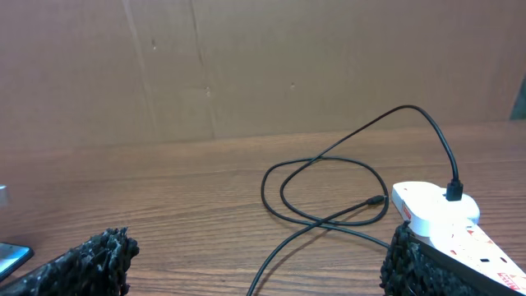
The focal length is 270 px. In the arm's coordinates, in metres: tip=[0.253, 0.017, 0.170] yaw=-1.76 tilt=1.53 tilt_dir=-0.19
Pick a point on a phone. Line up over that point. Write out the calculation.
Phone: pixel (15, 254)
Where the gripper would land: below the image
Error right in the image ≈ -0.346 m
Error up in the image ≈ 0.178 m
Image right, in the arm's axes = (cos(yaw), sin(yaw)) = (cos(-1.76), sin(-1.76)) = (-0.188, -0.982)
Image up, in the arm's axes = (-sin(yaw), cos(yaw)) = (0.982, -0.188)
Move = error right * image right + error up * image up = -0.346 * (-0.188, -0.982) + 0.178 * (0.982, -0.188) = (0.240, 0.306) m
Goal = tip + move = (0.253, 0.017) + (0.240, 0.306) = (0.493, 0.323) m
Distance to move = sqrt(0.240^2 + 0.306^2) = 0.389 m
Lined up already (within 0.02 m)? 0.389 >= 0.02, so no
